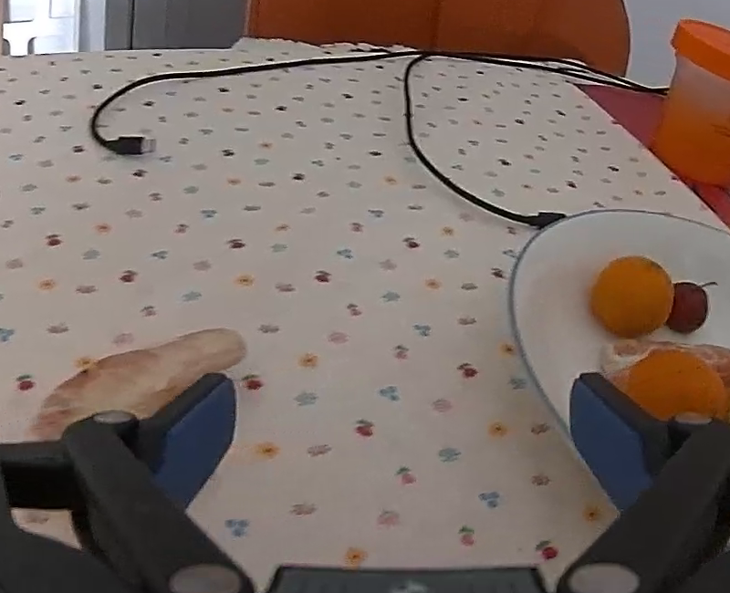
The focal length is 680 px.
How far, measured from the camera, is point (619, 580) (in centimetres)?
6.2

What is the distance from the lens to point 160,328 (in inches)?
10.51

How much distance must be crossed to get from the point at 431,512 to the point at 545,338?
3.30 inches

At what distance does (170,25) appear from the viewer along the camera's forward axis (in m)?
1.588

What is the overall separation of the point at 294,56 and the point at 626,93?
31.3 centimetres

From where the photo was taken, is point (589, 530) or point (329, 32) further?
point (329, 32)

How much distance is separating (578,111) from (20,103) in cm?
42.1

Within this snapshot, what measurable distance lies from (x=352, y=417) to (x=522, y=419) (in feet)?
0.223

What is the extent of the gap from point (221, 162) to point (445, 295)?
0.493 feet

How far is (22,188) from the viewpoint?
320mm

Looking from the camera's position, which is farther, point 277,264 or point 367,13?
point 367,13

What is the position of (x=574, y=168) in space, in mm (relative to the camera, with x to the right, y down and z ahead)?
(142, -86, 441)

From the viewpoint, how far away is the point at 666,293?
288mm

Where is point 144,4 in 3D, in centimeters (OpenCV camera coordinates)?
(-56.3, -71.6, 152.4)

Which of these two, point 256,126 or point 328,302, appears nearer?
point 328,302

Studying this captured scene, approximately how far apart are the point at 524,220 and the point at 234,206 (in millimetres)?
158

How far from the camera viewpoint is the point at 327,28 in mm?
662

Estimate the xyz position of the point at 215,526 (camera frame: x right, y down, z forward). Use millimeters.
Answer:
(-48, 75, 206)

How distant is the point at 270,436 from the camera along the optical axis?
0.238 meters

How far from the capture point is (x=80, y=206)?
1.043ft

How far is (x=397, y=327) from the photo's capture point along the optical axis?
29.3cm

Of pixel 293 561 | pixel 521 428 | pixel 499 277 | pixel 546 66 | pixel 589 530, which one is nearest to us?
pixel 293 561

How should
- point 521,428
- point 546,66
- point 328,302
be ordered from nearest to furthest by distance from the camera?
point 521,428, point 328,302, point 546,66
